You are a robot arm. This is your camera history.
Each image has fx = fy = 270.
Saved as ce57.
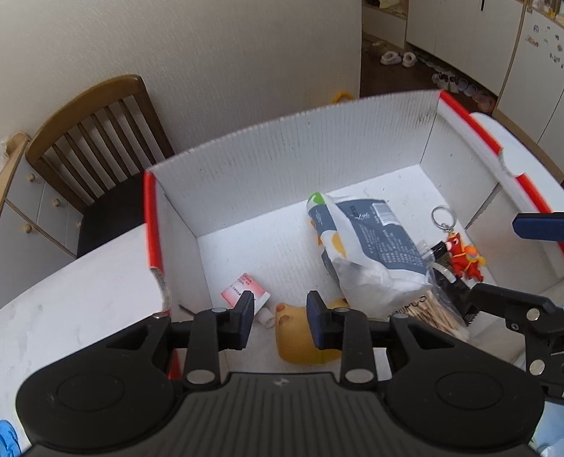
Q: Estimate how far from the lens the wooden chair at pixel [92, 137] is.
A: 69.0 cm
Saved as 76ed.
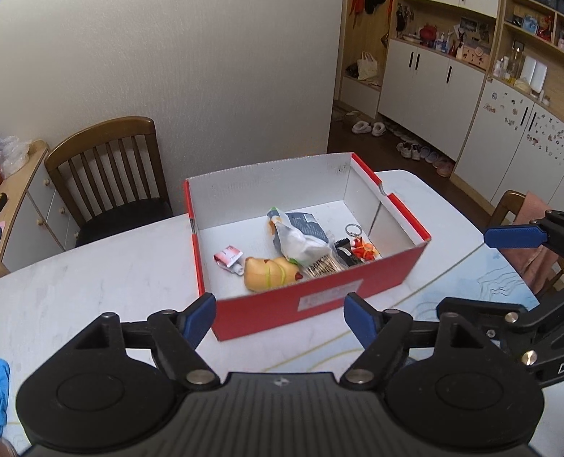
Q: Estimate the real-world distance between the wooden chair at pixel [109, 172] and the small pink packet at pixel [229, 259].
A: 85.0 cm
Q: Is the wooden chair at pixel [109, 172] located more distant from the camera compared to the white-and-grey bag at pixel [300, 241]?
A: yes
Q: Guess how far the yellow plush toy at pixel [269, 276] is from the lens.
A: 34.2 cm
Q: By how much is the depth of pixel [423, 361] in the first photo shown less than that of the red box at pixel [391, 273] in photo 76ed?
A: 26.9 cm
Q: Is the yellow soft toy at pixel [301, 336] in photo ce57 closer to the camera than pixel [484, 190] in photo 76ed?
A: yes
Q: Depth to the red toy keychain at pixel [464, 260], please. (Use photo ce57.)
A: 21.7 cm
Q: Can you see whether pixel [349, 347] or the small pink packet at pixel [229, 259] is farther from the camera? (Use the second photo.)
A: the small pink packet at pixel [229, 259]
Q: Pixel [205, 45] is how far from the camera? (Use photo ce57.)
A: 69.6 cm
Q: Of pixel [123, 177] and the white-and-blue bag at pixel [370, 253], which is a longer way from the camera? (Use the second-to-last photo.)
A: pixel [123, 177]
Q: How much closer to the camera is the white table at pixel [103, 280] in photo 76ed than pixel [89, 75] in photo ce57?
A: 19.8 cm
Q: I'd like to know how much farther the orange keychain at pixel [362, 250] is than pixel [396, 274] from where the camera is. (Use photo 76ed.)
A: 7.6 cm
